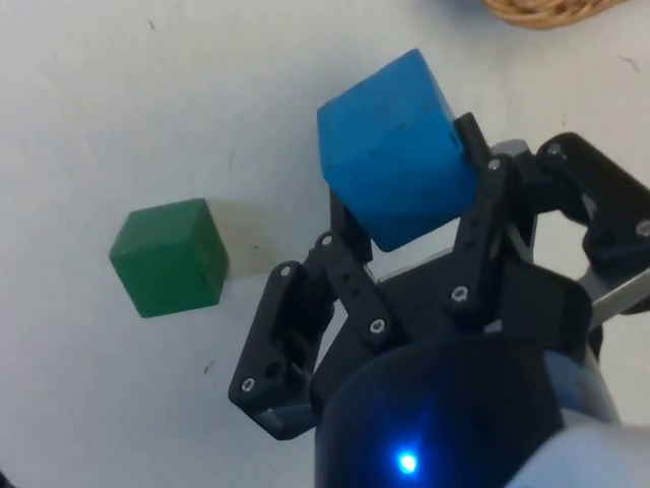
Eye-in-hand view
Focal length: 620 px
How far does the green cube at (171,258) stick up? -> It stands 51 millimetres high.
